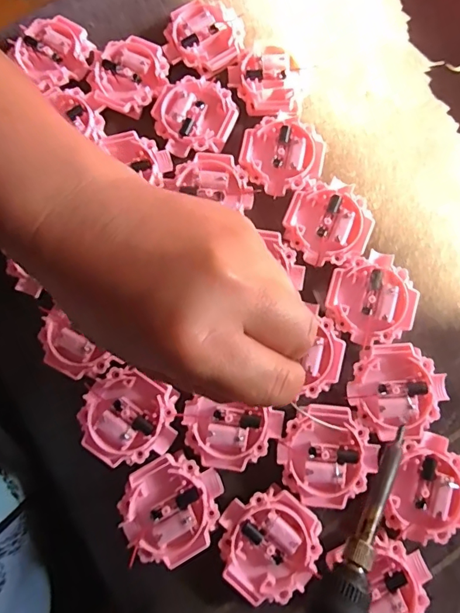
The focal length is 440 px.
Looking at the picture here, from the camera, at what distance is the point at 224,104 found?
0.914 feet

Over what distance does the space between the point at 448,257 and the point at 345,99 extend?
12.8 cm

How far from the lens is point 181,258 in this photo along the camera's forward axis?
160mm

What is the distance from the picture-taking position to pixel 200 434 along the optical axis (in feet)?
0.845

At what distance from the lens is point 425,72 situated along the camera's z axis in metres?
0.272

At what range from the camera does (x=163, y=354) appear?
0.515 feet

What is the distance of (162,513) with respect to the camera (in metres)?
0.256

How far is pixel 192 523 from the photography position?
0.252 meters

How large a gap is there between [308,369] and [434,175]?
0.495 feet

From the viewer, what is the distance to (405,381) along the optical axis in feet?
0.799

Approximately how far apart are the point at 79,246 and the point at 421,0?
29.8cm

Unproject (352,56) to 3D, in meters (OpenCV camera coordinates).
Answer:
(0.089, -0.178, 0.280)

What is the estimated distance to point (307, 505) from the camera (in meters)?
0.246

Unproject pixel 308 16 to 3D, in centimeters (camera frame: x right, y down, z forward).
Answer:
(6.0, -21.2, 29.0)

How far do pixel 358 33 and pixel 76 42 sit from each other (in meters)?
0.193

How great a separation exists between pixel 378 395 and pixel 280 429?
5.9 centimetres

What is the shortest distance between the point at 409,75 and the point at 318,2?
86 mm

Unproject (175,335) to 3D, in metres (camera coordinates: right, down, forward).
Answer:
(-0.015, 0.008, 0.152)
